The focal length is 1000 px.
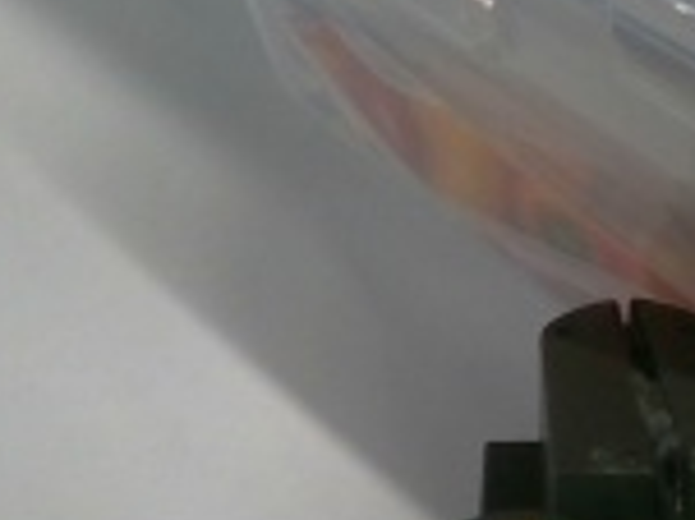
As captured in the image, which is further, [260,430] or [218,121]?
[218,121]

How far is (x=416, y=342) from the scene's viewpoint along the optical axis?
151 millimetres

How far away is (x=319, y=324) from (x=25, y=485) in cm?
4.7

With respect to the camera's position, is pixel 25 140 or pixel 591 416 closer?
pixel 591 416

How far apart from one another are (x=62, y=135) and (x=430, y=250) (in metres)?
0.069

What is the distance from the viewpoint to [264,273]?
16.3cm

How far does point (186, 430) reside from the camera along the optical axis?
15.0 cm

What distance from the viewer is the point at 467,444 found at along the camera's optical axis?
0.140 meters

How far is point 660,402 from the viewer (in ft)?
0.260

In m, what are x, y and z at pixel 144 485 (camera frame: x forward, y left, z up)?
(0.147, 0.028, -0.032)

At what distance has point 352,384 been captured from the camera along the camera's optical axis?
14.9 centimetres

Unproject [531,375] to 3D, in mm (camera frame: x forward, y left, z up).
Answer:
(143, -27, -17)

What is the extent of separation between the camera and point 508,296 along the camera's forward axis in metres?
0.152

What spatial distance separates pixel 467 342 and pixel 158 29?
8.9cm

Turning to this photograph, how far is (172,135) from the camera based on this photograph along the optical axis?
0.182 meters

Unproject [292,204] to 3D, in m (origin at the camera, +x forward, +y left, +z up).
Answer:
(0.169, 0.008, 0.009)

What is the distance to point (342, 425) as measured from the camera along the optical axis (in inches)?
5.74

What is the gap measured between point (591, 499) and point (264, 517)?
76mm

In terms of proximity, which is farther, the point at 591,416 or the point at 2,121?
the point at 2,121

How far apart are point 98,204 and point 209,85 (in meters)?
0.030

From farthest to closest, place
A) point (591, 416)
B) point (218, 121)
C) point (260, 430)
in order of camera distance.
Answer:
point (218, 121), point (260, 430), point (591, 416)

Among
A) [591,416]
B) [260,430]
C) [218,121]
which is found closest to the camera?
[591,416]

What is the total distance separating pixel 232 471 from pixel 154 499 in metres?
0.011
